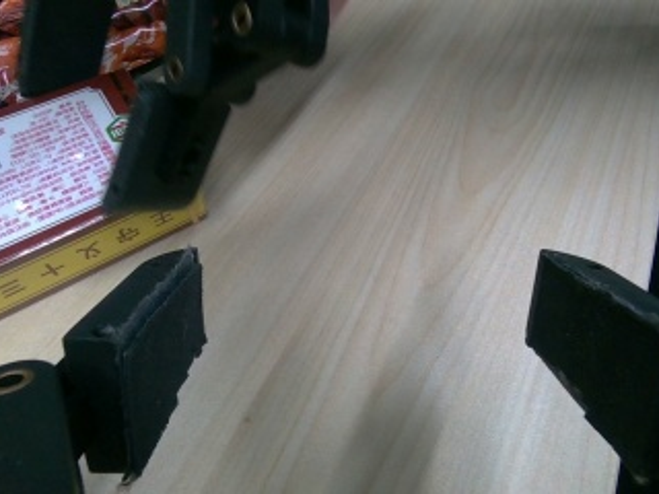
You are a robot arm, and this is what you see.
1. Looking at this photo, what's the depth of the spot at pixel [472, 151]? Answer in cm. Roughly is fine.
18
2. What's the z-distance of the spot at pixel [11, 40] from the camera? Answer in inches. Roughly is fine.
7
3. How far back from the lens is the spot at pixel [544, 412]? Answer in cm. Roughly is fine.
13
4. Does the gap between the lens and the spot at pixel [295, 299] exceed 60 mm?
yes
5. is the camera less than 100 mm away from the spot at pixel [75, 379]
yes
